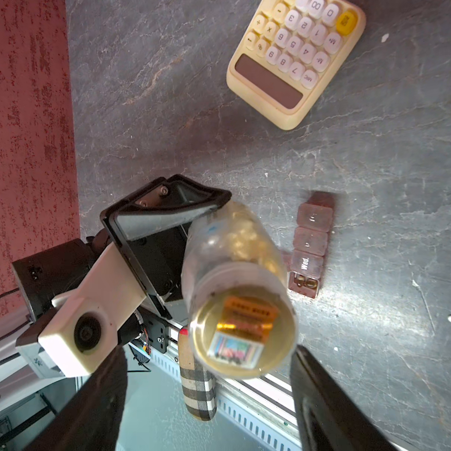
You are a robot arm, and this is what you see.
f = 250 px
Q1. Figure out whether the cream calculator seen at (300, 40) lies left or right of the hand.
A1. Right.

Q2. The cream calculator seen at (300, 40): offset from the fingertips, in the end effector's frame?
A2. 11.3 cm right / 12.9 cm up / 28.2 cm forward.

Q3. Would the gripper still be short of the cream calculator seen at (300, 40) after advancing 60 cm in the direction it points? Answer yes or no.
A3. No.

